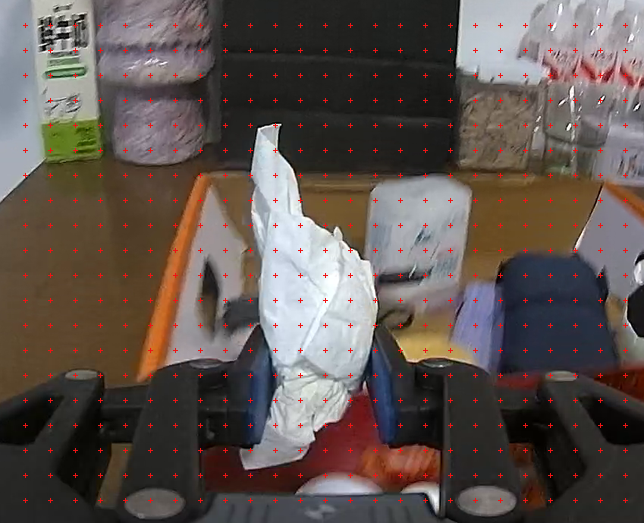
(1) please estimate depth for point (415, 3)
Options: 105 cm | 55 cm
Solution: 55 cm
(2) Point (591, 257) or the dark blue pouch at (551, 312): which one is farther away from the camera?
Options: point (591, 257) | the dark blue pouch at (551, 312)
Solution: point (591, 257)
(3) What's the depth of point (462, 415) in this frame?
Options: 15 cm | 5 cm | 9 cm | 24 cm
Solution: 9 cm
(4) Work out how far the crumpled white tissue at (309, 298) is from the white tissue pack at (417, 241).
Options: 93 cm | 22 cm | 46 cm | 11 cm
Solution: 22 cm
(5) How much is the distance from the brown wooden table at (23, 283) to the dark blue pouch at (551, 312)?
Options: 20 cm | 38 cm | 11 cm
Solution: 38 cm
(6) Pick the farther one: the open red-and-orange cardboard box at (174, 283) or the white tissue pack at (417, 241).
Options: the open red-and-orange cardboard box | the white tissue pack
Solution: the white tissue pack
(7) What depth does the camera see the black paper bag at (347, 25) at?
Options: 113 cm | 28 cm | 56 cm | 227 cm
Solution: 56 cm
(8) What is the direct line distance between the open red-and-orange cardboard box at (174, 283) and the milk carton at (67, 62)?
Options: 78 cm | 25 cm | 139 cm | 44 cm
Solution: 44 cm
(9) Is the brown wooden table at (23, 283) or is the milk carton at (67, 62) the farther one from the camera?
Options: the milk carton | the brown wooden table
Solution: the milk carton
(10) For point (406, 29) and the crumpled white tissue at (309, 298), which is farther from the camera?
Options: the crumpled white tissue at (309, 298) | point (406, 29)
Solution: point (406, 29)
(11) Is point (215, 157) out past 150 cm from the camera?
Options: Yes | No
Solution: No
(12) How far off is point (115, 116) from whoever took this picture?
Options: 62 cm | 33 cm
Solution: 62 cm
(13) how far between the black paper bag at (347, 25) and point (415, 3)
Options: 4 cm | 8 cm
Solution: 8 cm
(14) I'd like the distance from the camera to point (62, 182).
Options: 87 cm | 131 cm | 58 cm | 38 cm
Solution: 58 cm
